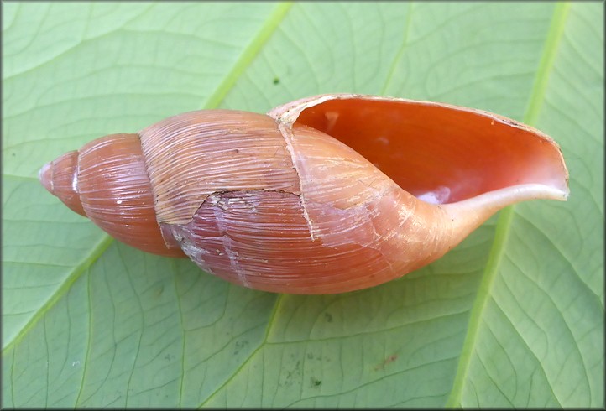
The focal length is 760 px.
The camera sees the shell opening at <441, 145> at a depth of 0.090 meters.
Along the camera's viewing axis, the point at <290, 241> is 0.077 meters out.
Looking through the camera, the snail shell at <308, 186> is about 0.076 meters away.
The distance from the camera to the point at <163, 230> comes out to 0.080 meters.
